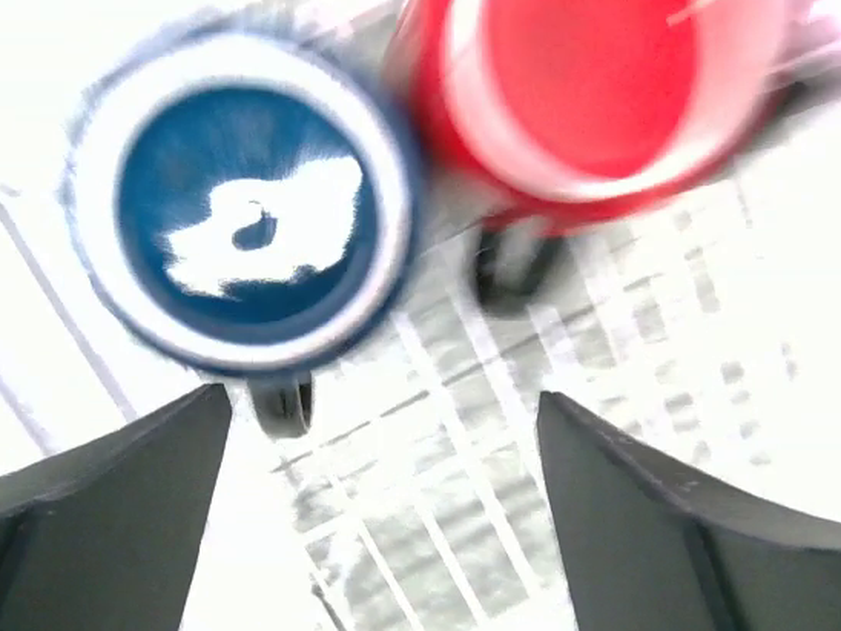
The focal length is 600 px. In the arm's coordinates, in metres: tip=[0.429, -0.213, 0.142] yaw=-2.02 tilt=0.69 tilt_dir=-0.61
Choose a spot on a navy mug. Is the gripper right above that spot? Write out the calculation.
Navy mug: pixel (243, 188)
Going straight down, the gripper lands at: (358, 314)
Offset right in the image ≈ -0.030 m
Offset up in the image ≈ 0.051 m
Image right, in the arm's axes = (cos(yaw), sin(yaw)) = (cos(-2.02), sin(-2.02)) = (-0.434, -0.901)
Image up, in the arm's axes = (-sin(yaw), cos(yaw)) = (0.901, -0.434)
Move = offset right × image right + offset up × image up = -0.030 × (-0.434, -0.901) + 0.051 × (0.901, -0.434) = (0.059, 0.005) m
Goal = tip + move = (0.429, -0.213) + (0.059, 0.005) = (0.488, -0.208) m
Distance to move = √(0.059² + 0.005²) = 0.059 m
Lined up (within 0.02 m)? 0.059 ≥ 0.02, so no
